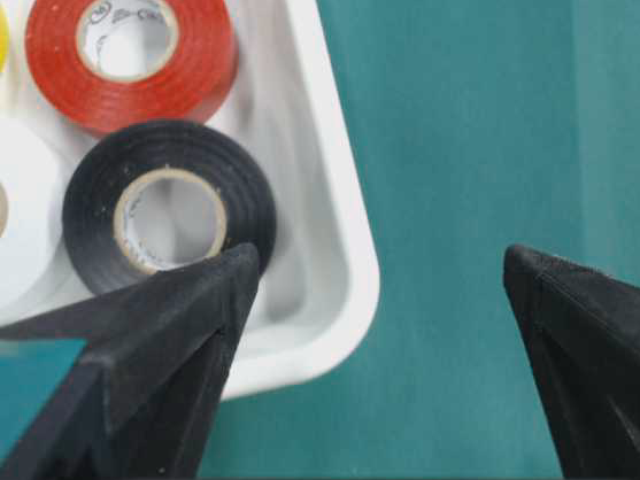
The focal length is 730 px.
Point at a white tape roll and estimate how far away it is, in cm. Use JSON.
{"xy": [35, 175], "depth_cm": 25.4}
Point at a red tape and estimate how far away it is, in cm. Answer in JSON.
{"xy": [190, 87], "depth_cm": 26.0}
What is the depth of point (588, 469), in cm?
12.1
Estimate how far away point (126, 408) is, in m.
0.11
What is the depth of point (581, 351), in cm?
11.5
